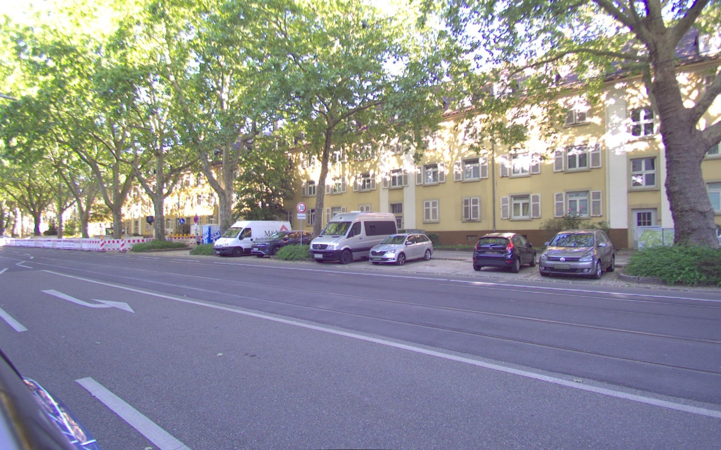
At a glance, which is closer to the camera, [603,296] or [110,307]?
[110,307]

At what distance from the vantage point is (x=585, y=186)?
77.2 ft

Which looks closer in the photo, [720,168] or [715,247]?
[715,247]

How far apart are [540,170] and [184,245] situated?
3649 cm

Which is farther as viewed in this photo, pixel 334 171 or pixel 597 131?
pixel 334 171

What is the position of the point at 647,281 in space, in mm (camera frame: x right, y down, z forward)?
(8583, 1631, 10984)

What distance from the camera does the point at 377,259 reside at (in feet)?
57.2

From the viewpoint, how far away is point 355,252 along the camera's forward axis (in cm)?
1887

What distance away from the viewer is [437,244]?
92.7 feet

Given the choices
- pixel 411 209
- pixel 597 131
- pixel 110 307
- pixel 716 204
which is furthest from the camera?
pixel 411 209

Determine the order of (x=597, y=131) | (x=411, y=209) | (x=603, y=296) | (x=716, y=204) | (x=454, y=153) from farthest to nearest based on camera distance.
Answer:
1. (x=411, y=209)
2. (x=454, y=153)
3. (x=597, y=131)
4. (x=716, y=204)
5. (x=603, y=296)

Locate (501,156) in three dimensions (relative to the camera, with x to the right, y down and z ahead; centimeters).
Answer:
(1049, -468, 2678)

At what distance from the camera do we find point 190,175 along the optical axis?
53192mm

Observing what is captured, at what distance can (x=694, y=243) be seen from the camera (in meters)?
11.5

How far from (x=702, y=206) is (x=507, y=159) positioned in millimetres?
15725

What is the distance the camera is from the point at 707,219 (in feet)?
37.1

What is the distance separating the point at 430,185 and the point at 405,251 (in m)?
13.8

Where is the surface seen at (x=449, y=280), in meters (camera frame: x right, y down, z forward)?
(2.95, 1.71, 11.66)

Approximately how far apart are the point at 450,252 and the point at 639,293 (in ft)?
51.6

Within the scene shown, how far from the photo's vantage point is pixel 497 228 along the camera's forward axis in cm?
2694

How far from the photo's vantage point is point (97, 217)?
66503 mm

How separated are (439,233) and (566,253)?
1753cm

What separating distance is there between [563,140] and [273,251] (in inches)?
780
